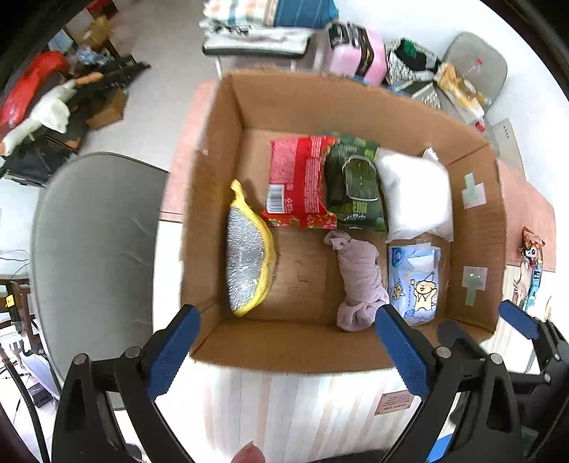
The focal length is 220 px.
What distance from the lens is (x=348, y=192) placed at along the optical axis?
212 mm

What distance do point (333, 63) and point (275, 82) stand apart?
27.51 inches

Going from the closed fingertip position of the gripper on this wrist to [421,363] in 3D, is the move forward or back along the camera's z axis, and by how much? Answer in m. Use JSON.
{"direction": "back", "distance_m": 0.070}

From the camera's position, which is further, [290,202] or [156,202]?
[156,202]

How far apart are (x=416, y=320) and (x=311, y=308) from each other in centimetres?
12.6

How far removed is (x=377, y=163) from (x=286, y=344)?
0.209 m

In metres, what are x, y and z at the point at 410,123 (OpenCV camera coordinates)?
(0.148, -0.139, 0.201)

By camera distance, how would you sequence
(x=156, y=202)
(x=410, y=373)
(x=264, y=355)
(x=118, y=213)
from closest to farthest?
(x=410, y=373), (x=264, y=355), (x=118, y=213), (x=156, y=202)

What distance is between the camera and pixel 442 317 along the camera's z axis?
0.223 m

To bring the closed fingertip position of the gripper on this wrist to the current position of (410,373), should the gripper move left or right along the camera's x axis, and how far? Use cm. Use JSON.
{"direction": "right", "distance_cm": 5.0}

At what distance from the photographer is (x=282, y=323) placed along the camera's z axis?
0.226 m

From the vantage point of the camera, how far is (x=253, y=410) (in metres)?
0.231

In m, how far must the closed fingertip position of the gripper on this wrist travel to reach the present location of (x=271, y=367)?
0.055

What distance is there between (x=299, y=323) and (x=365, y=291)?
0.080 metres

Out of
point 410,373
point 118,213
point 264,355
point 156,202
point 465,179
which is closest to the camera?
point 410,373

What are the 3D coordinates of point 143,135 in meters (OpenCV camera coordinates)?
(-0.829, -0.615, 0.955)

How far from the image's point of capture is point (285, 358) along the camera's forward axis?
150mm

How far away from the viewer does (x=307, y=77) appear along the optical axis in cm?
17.0

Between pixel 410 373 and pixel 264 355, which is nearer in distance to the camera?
pixel 410 373

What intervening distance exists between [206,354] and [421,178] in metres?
0.263

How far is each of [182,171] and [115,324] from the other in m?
0.252

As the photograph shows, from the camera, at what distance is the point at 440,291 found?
0.753 ft

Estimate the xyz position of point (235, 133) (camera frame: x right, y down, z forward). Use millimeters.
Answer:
(-58, -123, 223)

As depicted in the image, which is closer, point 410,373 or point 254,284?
point 410,373

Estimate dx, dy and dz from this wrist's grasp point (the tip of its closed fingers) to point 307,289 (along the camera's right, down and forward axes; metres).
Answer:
(0.024, 0.019, 0.105)

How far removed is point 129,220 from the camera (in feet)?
0.903

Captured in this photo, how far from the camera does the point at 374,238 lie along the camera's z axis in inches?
9.33
